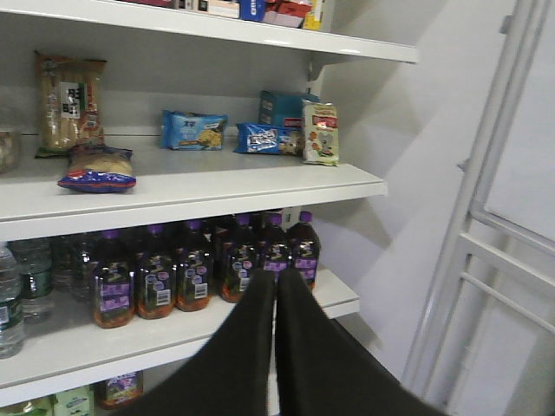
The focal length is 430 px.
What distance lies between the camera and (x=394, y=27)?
1190 millimetres

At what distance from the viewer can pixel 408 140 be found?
1177 mm

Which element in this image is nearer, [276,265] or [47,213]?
[47,213]

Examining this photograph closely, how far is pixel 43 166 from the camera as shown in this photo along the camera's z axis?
0.81 m

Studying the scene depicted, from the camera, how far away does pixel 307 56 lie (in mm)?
1221

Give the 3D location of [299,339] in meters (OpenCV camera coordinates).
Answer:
(0.005, 0.027, 0.081)

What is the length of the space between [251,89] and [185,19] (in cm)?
53.2

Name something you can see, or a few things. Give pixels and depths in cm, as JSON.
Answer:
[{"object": "dark bottles", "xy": [195, 276], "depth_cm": 90.2}]

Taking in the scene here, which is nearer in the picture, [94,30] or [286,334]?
[286,334]

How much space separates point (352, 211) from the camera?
4.582 feet

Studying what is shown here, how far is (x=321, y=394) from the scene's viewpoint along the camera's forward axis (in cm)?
6.3

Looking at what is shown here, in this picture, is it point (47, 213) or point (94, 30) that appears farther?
point (94, 30)

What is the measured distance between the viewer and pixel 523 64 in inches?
22.92

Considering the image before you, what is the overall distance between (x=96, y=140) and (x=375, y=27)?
33.08 inches

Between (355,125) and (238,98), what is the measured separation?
0.41m

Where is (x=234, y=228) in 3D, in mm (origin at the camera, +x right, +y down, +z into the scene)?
(-96, 80, 1002)

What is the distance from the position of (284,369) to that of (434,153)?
110.4 centimetres

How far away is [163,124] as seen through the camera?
988 mm
